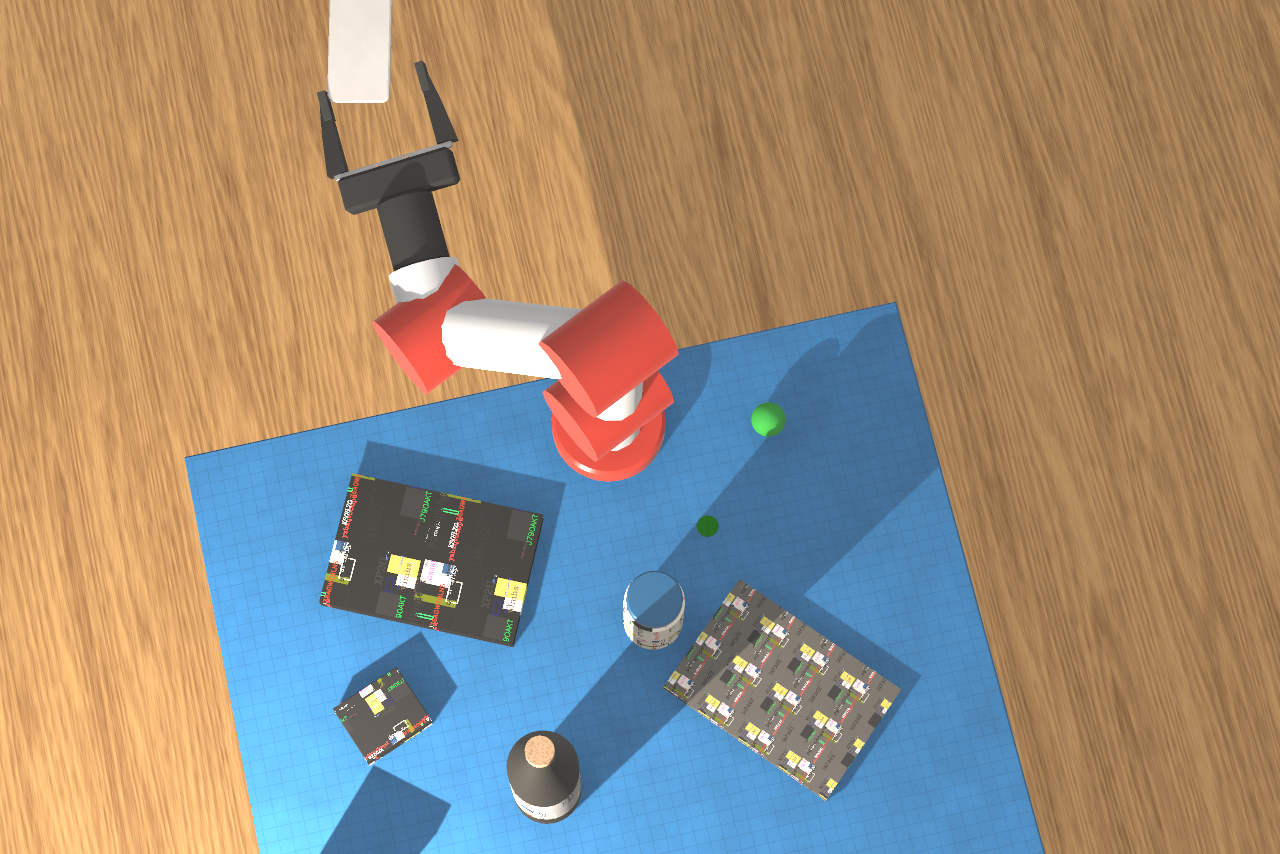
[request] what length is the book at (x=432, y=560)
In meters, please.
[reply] Approximately 0.23 meters
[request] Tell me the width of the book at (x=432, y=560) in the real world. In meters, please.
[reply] Approximately 0.16 meters
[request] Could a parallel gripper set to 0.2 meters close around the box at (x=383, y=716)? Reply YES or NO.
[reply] YES
